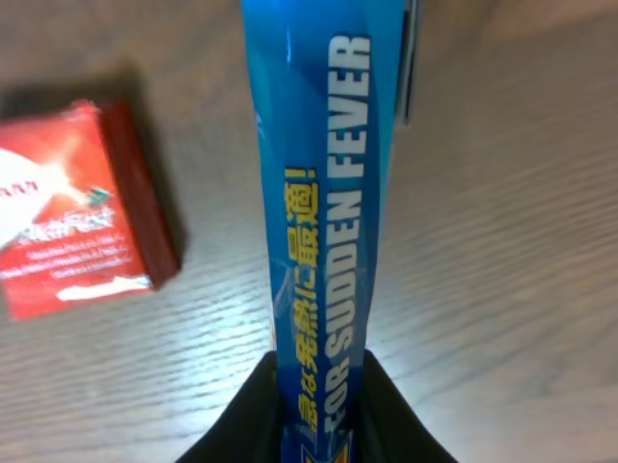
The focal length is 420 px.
whats closer to the camera the container at (57,210) or the spot at (77,356)
=> The container at (57,210).
How far does the camera sit from the spot at (184,426)?
=> 23.8 cm.
Find the distance between the spot at (184,426) and the container at (57,210).
=> 14.0 cm.
How far does the camera sit from the spot at (148,194)?
=> 19.6 cm.
Tell me the distance between the spot at (77,356) and the spot at (148,194).
=> 10.7 cm.
what is distance of the spot at (551,219) to the camera
=> 19.3 cm.
